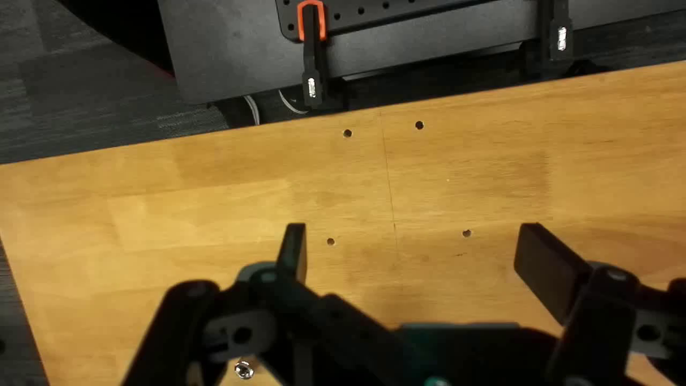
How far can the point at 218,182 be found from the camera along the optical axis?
1.638 ft

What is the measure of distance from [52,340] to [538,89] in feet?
2.583

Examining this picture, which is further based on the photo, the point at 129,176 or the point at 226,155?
the point at 129,176

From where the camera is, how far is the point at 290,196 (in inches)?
18.94

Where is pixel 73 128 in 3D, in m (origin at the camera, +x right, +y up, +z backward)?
(-0.965, 0.237, -1.404)

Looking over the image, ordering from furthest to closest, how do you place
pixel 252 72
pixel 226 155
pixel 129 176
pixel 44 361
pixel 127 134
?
1. pixel 127 134
2. pixel 44 361
3. pixel 129 176
4. pixel 226 155
5. pixel 252 72

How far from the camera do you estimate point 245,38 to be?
1.471ft

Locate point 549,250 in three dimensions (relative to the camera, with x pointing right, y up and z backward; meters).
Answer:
(0.072, -0.020, -0.138)

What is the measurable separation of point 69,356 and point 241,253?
1.245 feet

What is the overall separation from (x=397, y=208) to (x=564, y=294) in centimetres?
32.4

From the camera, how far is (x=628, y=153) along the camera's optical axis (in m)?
0.386

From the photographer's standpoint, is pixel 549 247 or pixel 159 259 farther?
pixel 159 259

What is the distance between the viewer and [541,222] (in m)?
0.420

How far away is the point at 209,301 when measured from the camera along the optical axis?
0.333ft

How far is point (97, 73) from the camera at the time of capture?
1.336 metres

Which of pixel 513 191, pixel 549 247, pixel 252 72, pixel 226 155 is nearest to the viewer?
pixel 549 247

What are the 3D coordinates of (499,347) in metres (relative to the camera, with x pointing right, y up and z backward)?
(0.035, -0.035, -0.090)

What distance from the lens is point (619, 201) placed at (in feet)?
1.305

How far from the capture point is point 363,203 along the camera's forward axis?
0.462 m

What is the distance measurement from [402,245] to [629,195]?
9.28 inches

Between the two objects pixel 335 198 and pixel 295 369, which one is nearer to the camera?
pixel 295 369

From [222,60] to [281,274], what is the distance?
40.7 centimetres

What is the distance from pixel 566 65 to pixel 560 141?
0.243 ft
